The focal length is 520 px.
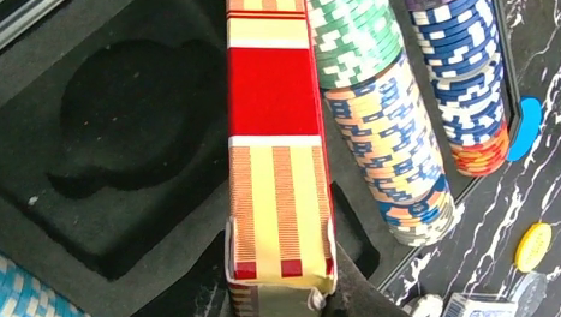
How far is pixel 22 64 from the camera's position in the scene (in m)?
0.138

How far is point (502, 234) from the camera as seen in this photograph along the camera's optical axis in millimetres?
444

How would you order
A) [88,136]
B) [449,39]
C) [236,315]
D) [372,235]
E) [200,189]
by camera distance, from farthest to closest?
[372,235], [449,39], [200,189], [88,136], [236,315]

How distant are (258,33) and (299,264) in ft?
0.182

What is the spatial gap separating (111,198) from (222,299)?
95 millimetres

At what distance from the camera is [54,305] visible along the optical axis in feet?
0.521

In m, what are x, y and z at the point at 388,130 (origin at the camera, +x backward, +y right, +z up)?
(-0.205, 0.043, 0.011)

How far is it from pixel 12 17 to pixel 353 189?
0.147 m

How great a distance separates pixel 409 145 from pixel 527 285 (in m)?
0.365

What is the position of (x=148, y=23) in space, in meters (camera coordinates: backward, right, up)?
(-0.164, -0.041, 0.042)

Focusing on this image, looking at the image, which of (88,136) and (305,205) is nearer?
(305,205)

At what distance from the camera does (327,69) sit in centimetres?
18.9

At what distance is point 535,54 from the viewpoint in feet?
1.239

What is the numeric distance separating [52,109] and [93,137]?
0.054 feet

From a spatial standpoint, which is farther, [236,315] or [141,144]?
[141,144]

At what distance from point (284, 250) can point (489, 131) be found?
0.640ft

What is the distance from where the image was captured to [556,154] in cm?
45.2

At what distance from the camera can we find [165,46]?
17.2cm

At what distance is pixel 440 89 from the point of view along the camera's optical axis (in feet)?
0.781

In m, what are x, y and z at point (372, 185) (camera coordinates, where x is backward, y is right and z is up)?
(-0.232, 0.042, -0.012)

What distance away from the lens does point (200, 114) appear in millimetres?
190

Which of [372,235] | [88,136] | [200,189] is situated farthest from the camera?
[372,235]

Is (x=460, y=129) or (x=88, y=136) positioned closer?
(x=88, y=136)
